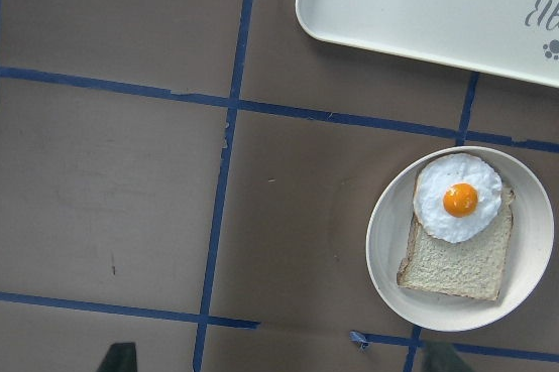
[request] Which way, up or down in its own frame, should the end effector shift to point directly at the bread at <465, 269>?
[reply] down
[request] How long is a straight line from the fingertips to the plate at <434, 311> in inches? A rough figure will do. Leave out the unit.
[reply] 16
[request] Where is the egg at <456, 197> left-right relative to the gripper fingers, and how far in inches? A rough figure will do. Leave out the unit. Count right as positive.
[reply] +8
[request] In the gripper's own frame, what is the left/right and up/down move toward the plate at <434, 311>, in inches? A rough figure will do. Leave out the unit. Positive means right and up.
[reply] [+8, -5]
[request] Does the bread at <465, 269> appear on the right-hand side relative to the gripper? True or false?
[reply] True.
